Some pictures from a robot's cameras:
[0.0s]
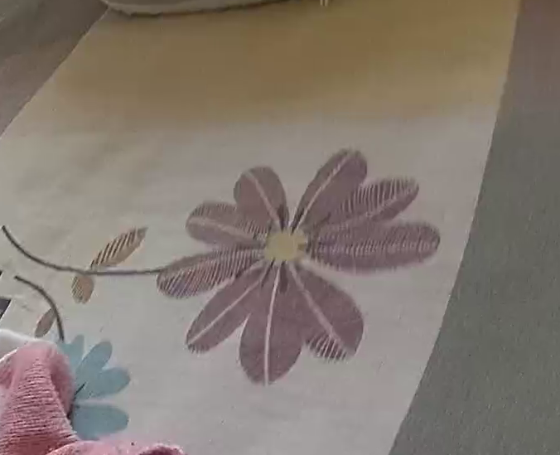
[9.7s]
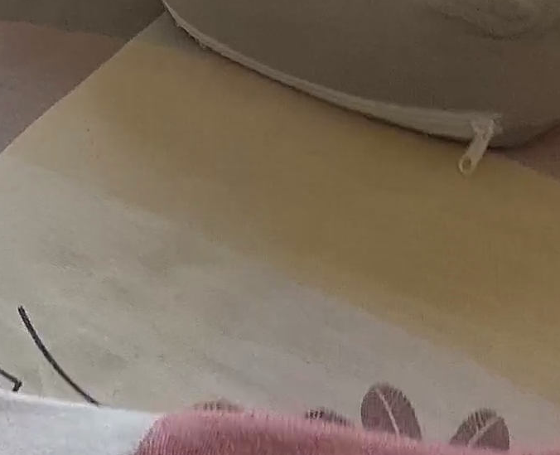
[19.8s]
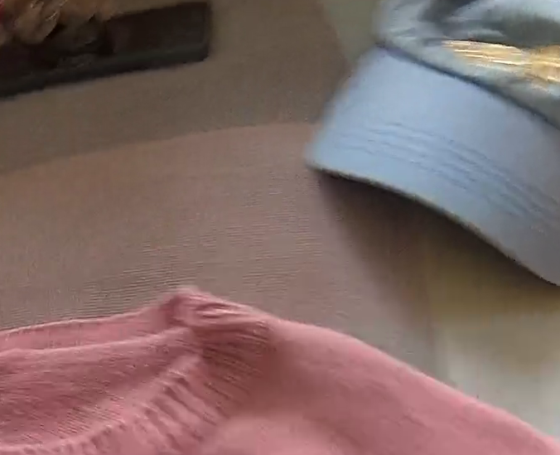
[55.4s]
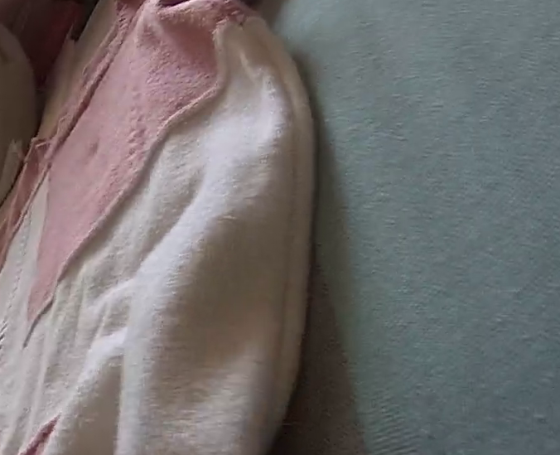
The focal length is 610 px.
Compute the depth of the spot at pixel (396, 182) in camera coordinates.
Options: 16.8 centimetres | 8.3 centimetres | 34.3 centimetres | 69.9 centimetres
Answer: 16.8 centimetres
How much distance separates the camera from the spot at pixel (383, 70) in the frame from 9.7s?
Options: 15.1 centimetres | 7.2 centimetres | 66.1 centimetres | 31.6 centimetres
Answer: 31.6 centimetres
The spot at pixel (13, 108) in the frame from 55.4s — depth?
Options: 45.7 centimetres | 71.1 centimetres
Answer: 71.1 centimetres
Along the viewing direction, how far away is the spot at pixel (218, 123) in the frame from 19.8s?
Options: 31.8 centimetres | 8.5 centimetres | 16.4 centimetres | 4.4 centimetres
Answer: 31.8 centimetres
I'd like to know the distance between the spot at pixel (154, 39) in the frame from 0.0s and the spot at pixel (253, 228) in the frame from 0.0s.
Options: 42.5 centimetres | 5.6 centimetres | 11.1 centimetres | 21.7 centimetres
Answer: 21.7 centimetres
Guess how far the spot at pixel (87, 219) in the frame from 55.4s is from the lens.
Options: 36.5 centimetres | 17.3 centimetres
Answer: 36.5 centimetres
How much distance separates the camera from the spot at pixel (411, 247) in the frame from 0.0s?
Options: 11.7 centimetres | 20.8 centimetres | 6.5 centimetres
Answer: 20.8 centimetres
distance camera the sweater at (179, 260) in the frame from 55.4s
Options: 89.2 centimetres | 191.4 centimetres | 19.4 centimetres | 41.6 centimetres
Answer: 19.4 centimetres
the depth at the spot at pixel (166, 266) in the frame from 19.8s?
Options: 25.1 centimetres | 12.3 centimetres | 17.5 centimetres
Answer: 25.1 centimetres
